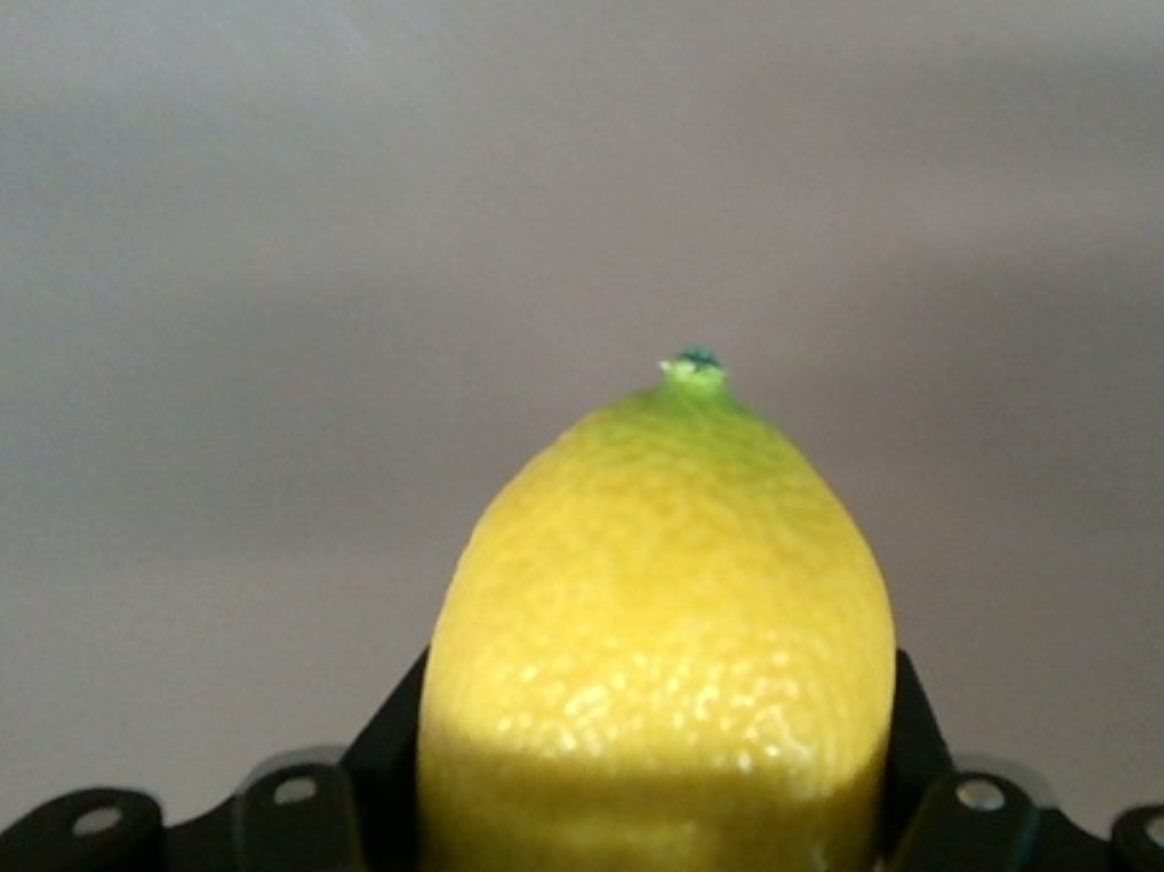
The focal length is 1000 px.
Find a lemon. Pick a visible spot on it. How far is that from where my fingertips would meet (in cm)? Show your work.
Where the fingertips would meet: at (665, 721), depth: about 16.4 cm
Lemon: at (659, 687), depth: about 11.2 cm
Ahead = object depth - fingertip depth = 11.2 - 16.4 = -5.2 cm
Right of the fingertips: about 0.3 cm
Down from the fingertips: about -2.4 cm
Straight-line distance = sqrt(ahead^2 + right^2 + down^2) = sqrt((-5.2)^2 + 0.3^2 + (-2.4)^2) = 5.7 cm
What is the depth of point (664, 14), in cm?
27.5
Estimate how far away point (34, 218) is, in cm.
29.3
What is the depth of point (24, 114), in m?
0.284
